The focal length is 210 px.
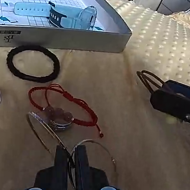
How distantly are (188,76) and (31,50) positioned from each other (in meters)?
0.262

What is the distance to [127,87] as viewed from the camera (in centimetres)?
24.8

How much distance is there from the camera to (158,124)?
0.224 m

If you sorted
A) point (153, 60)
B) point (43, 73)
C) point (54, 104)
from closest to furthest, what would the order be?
point (54, 104)
point (43, 73)
point (153, 60)

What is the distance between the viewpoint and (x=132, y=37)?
1.137 ft

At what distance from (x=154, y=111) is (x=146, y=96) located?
23 millimetres

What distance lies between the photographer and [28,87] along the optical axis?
0.187 meters

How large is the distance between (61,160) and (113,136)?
0.095m

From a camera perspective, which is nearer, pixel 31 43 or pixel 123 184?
pixel 123 184

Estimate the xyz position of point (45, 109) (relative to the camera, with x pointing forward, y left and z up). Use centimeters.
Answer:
(17.9, 4.3, -1.2)

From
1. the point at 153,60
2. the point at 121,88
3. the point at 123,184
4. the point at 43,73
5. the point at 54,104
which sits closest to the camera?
the point at 123,184

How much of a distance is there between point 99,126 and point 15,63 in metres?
0.104

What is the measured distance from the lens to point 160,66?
1.068 ft

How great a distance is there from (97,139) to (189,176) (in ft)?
0.337

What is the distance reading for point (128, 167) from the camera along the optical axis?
0.168 m

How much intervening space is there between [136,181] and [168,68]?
224mm

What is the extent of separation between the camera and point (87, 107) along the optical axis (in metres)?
0.196

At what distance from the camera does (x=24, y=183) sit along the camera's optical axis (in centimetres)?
12.6

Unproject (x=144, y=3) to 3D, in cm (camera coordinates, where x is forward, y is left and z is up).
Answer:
(127.0, -33.8, 59.8)

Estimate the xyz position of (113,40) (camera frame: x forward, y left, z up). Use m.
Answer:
(0.269, -0.026, 0.072)

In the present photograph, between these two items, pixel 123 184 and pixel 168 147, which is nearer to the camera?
pixel 123 184

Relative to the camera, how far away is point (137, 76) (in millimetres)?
274

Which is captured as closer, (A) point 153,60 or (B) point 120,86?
(B) point 120,86
